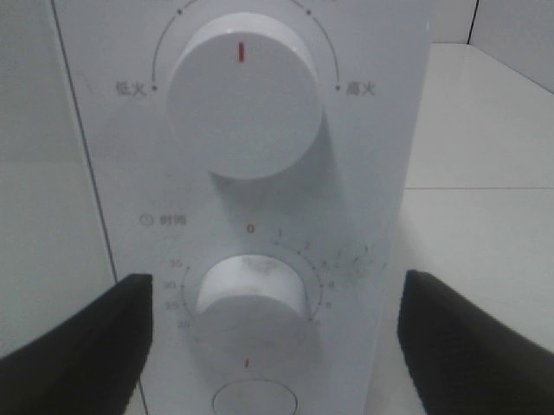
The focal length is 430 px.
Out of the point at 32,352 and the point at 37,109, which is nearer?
the point at 32,352

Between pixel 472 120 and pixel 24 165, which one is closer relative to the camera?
pixel 24 165

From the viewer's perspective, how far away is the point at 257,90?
98 mm

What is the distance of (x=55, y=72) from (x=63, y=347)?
70 mm

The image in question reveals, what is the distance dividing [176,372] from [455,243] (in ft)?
0.87

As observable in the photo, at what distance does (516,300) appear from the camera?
0.30 metres

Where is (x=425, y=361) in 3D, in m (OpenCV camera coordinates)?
(0.036, 0.041, 0.105)

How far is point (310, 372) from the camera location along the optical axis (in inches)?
6.71

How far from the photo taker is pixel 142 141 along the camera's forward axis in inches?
4.79

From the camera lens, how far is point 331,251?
14.1 centimetres

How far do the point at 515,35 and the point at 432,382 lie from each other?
2.680 feet

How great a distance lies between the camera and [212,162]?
10.7cm

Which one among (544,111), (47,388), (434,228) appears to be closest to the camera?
(47,388)

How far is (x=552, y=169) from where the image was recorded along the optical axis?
1.550ft

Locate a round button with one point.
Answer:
(253, 400)

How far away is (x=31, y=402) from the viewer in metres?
0.06

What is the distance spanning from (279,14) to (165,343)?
0.402ft

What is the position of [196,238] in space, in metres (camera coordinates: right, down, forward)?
(-0.026, 0.015, 0.138)
